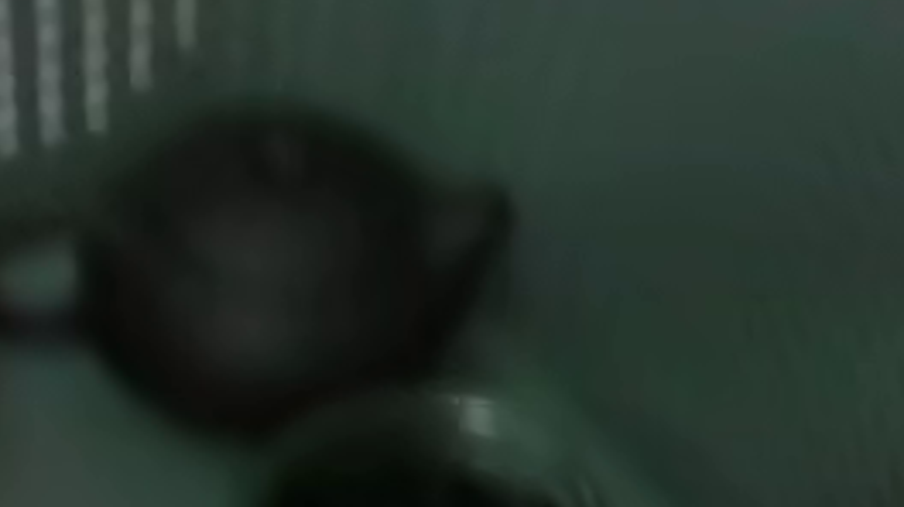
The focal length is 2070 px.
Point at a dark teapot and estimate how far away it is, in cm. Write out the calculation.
Pixel: (275, 265)
Opposite edges: (159, 405), (294, 108)
Size in the image = √((294 - 159)² + (405 - 108)²) = 326 px
True size ≈ 6.7 cm
Distance from the camera = focal length × true size / size in the image = 2070 × 6.7 / 326 = 42.5 cm
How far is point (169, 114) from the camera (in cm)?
44.9
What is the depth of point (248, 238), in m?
0.411
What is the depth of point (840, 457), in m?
0.392
